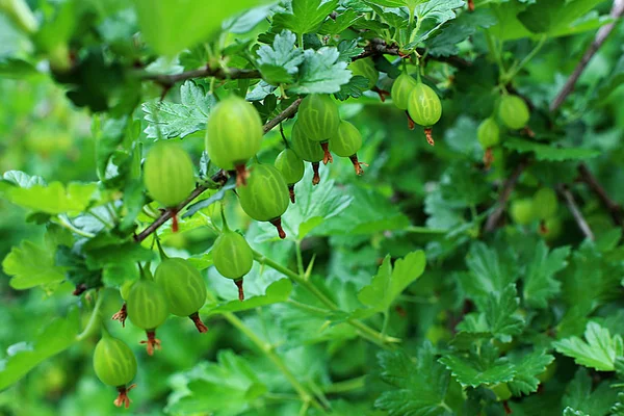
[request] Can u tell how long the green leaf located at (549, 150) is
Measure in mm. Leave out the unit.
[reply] 36
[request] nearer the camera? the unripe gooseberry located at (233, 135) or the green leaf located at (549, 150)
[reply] unripe gooseberry
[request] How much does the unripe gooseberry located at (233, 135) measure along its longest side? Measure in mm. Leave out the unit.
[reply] 21
